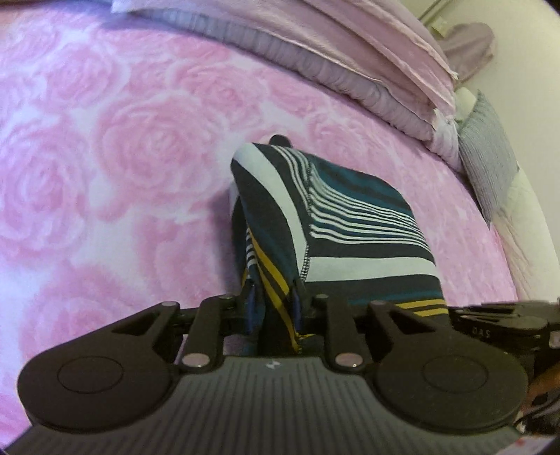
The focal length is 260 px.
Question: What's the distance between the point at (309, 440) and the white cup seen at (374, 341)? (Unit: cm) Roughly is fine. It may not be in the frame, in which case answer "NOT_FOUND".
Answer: NOT_FOUND

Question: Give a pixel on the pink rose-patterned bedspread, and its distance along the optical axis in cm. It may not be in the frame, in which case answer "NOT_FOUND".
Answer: (104, 157), 18cm

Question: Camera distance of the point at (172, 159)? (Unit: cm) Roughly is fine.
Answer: roughly 21cm

